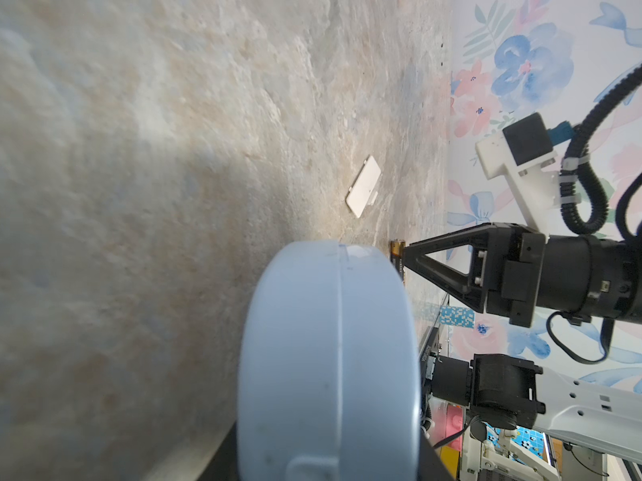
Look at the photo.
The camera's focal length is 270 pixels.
Seen from the camera, the spot at pixel (611, 49) lies further off than the spot at pixel (485, 411) by about 119 millimeters.
The distance of the spot at pixel (97, 344) from the spot at pixel (485, 411) is about 458 millimeters.
Seen from the camera, of the spot at pixel (407, 110) and the spot at pixel (188, 373) the further one is the spot at pixel (407, 110).
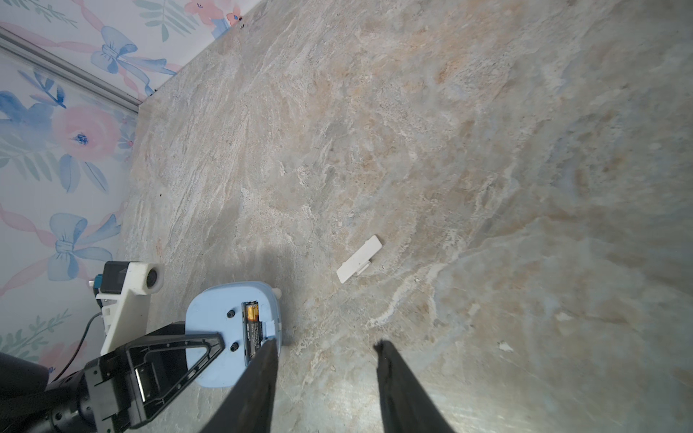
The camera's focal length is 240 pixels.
Seen from the camera, the spot at pixel (147, 224) lies further off than the spot at pixel (331, 181) by about 219 millimeters.
The distance of the spot at pixel (576, 283) from the spot at pixel (174, 152) is about 638 millimeters.
Seen from the camera, of the spot at pixel (339, 119) and the spot at pixel (174, 152) the further one is the spot at pixel (174, 152).
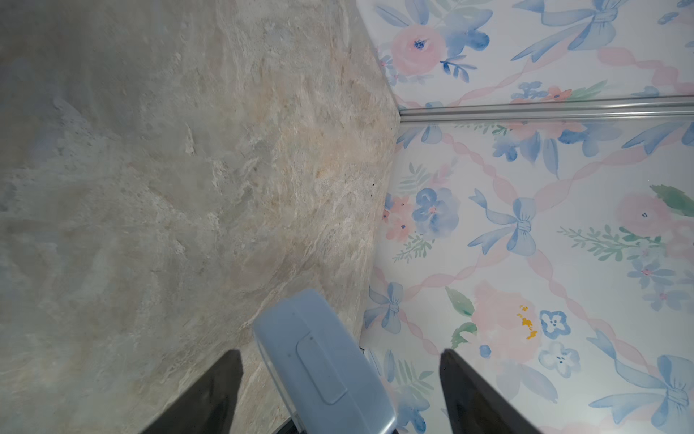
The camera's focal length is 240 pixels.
Seen from the camera, the spot at pixel (476, 101) lies further off than the spot at pixel (200, 127) by about 458 millimeters.
The distance of the spot at pixel (253, 234) from the spot at pixel (476, 101) is about 711 millimeters.
Seen from the camera, of the spot at pixel (314, 54) and the spot at pixel (82, 399) the further one is the spot at pixel (314, 54).
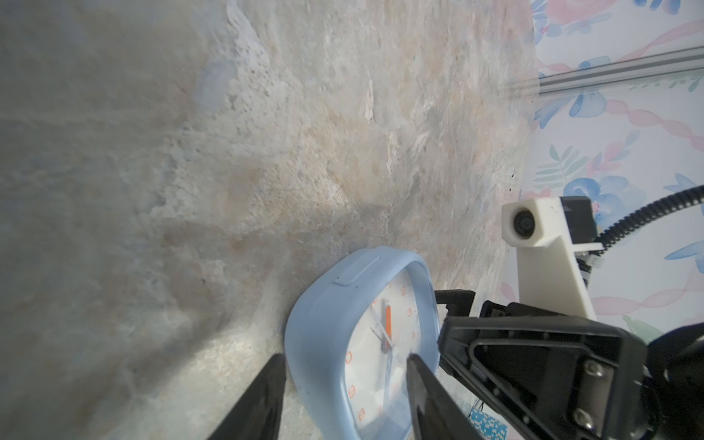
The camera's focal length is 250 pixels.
Seen from the camera, the spot at pixel (626, 188) lies further off than the spot at pixel (97, 317) by about 449 millimeters.
The distance of the spot at pixel (228, 364) from the spot at pixel (97, 317) is about 51 millimeters.
Seen from the camera, of the spot at pixel (528, 49) and the spot at pixel (169, 24) the further one is the spot at pixel (528, 49).
